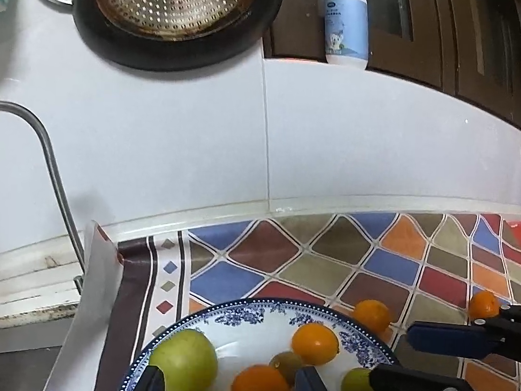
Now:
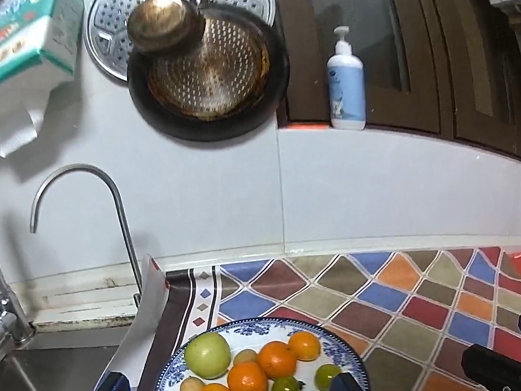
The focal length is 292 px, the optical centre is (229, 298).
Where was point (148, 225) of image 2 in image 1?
[93, 184]
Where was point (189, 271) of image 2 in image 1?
[148, 239]
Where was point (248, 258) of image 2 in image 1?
[224, 219]
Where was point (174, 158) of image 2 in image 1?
[126, 93]
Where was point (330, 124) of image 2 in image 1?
[326, 61]
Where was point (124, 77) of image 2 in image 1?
[69, 0]
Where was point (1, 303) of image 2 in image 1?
out of view
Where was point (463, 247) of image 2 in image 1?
[465, 212]
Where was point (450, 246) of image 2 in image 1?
[453, 210]
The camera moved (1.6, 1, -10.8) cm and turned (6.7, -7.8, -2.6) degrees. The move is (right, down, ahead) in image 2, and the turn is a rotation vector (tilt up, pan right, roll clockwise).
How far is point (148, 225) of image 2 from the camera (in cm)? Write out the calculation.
Match in image 1: (93, 184)
Lens distortion: too large to triangulate
Estimated depth ≈ 45.6 cm
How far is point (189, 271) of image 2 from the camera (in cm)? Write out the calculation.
Match in image 1: (148, 239)
Lens distortion: small
Corrected for the turn = (148, 239) rotated by (-6.7, 7.8, 2.6) degrees = (192, 272)
Disparity in x = 192 − 189 = 3 px, too small to triangulate
Estimated depth ≈ 46.3 cm
